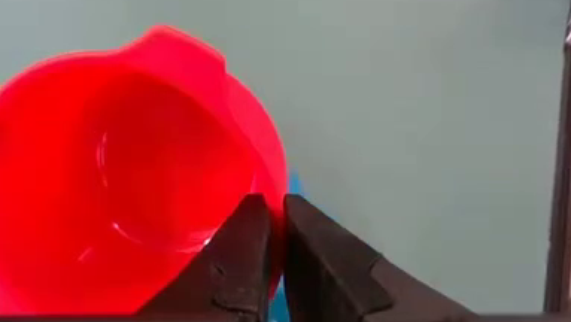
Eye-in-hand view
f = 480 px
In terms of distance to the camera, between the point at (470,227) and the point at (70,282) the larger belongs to the point at (470,227).
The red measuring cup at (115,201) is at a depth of 5.5 inches.
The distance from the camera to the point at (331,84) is 12.9 inches.
